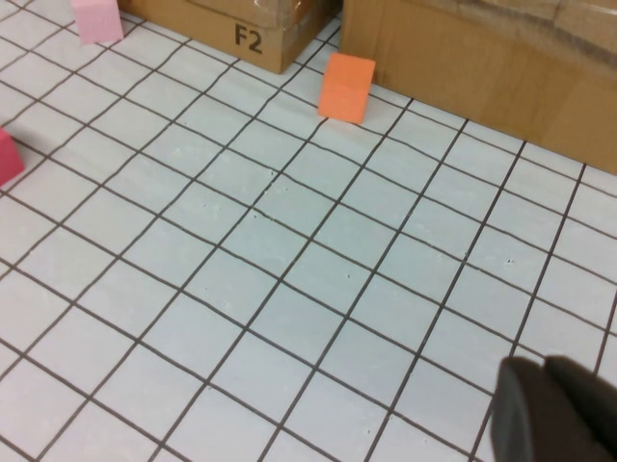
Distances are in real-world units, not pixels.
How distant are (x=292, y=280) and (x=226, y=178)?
0.096m

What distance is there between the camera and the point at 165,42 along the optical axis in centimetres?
49.5

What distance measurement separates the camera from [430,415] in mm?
321

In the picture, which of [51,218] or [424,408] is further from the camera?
[51,218]

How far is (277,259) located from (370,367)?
9.1 centimetres

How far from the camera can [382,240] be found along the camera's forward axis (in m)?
0.390

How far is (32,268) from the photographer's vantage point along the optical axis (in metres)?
0.355

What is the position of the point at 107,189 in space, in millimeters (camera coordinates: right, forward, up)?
(-134, 396, 37)

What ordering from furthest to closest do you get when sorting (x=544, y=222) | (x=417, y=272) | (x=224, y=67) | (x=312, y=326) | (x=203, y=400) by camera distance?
(x=224, y=67) > (x=544, y=222) > (x=417, y=272) > (x=312, y=326) > (x=203, y=400)

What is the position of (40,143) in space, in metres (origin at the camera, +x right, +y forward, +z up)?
(-0.187, 0.415, 0.070)

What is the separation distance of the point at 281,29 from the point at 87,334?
26.4cm

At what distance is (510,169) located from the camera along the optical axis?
44.0 centimetres

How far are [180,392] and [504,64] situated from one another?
30.9 centimetres

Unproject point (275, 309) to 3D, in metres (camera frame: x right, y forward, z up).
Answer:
(-0.019, 0.352, -0.040)

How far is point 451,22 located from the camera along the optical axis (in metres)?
0.409

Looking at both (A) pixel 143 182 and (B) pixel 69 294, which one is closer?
(B) pixel 69 294

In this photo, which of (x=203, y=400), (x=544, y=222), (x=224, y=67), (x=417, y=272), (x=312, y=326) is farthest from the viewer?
(x=224, y=67)

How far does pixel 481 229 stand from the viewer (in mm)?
403

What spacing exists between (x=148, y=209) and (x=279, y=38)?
0.171 metres

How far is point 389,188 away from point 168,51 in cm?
22.3

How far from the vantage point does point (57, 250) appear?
1.194 feet

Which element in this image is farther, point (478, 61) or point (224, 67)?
point (224, 67)

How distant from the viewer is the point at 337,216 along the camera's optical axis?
15.72 inches
